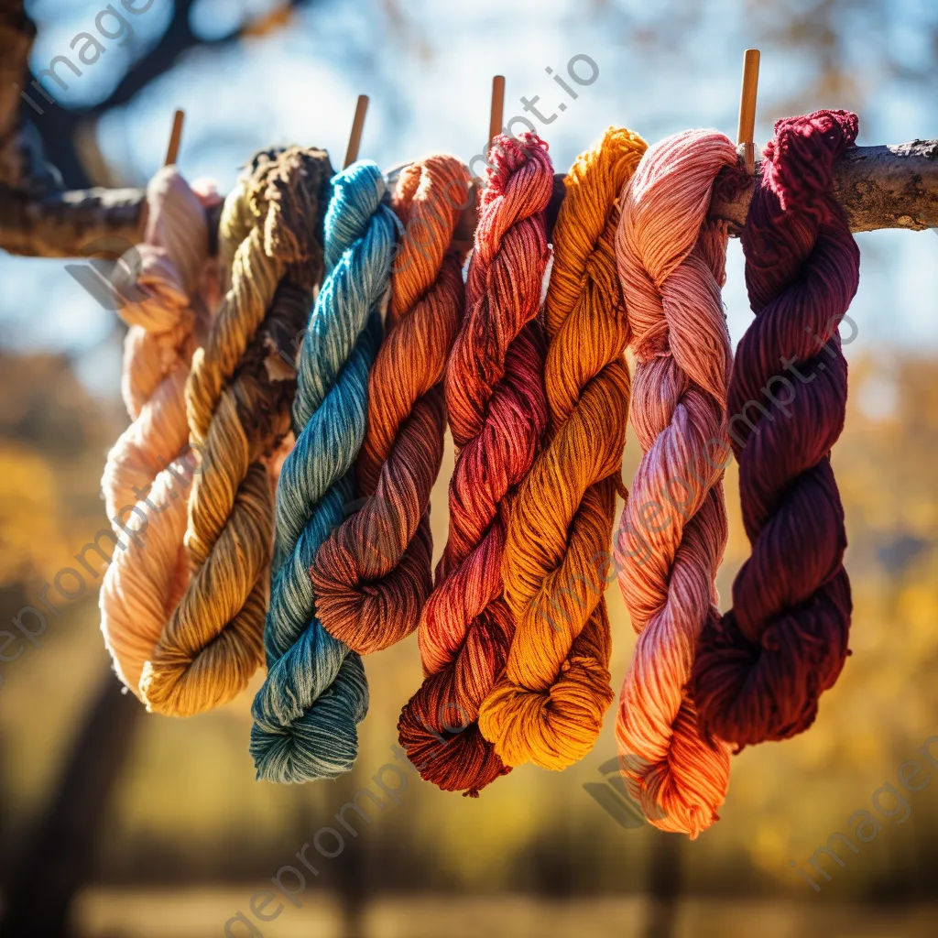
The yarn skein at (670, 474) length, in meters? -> 0.351
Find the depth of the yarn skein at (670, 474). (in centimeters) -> 69.2
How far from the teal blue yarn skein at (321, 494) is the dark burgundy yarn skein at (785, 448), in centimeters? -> 25.5
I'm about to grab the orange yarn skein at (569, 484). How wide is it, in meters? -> 0.049
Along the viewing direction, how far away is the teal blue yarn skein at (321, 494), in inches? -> 30.0
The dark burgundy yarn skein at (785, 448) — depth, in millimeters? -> 656
